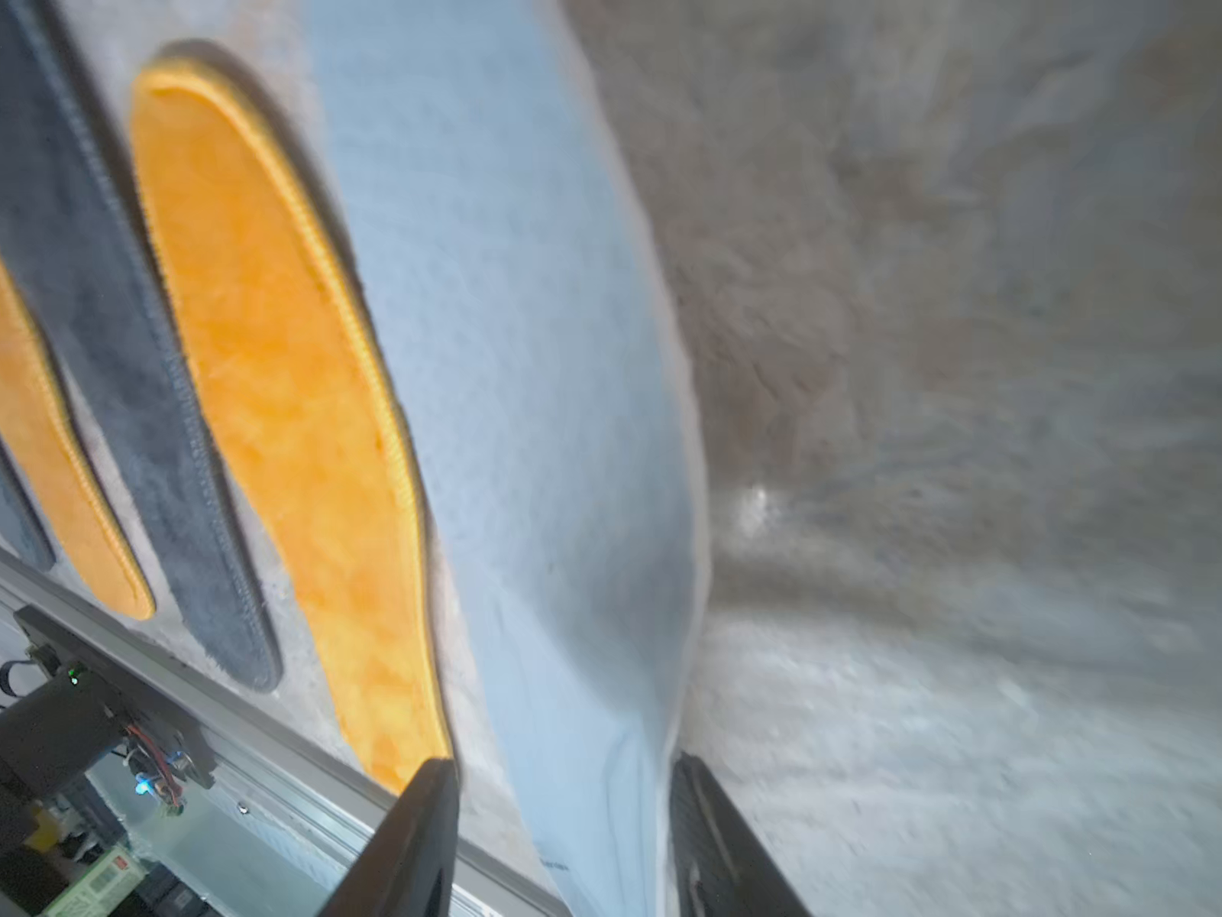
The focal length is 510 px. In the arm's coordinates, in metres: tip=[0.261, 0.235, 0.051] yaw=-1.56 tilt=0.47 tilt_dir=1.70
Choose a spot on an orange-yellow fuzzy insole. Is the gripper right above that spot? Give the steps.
Orange-yellow fuzzy insole: at (283, 358)
Going straight down, the gripper lands at: (636, 628)
Error right in the image ≈ -0.098 m
Error up in the image ≈ 0.051 m
Image right, in the arm's axes = (cos(yaw), sin(yaw)) = (cos(-1.56), sin(-1.56)) = (0.011, -1.000)
Image up, in the arm's axes = (-sin(yaw), cos(yaw)) = (1.000, 0.011)
Move = error right × image right + error up × image up = -0.098 × (0.011, -1.000) + 0.051 × (1.000, 0.011) = (0.050, 0.099) m
Target = tip + move = (0.261, 0.235) + (0.050, 0.099) = (0.311, 0.334) m
Length of the move = √(0.050² + 0.099²) = 0.111 m
Lined up (within 0.02 m)? 0.111 ≥ 0.02, so no
